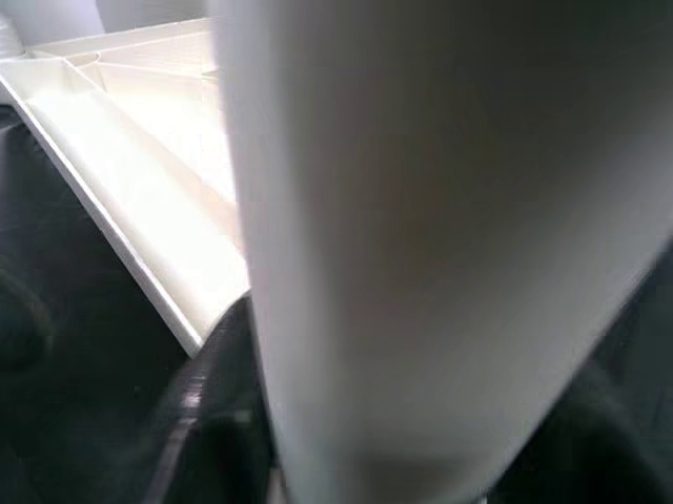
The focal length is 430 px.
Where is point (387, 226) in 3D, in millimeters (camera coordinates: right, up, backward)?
(6, 2, -49)

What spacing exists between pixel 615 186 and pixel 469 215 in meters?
0.01

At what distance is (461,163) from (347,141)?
0.040 feet

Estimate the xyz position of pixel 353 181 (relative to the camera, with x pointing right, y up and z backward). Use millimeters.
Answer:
(2, 7, -47)

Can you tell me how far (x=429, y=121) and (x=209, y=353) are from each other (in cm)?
4.6

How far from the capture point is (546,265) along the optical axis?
4.9 centimetres

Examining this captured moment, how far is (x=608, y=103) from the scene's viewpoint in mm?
41

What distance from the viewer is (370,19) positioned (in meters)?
0.04

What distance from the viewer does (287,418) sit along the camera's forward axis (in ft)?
0.20

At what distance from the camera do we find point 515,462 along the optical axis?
0.202ft

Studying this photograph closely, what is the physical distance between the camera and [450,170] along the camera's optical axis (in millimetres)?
44

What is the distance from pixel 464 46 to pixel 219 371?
0.168ft

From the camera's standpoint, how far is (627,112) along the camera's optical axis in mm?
42

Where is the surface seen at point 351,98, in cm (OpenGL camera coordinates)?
(0.2, 1.6, -4.5)

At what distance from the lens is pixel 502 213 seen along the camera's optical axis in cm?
4.7

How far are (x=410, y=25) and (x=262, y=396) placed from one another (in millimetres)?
50

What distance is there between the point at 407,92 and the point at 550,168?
0.66 inches

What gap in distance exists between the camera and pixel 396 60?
42mm
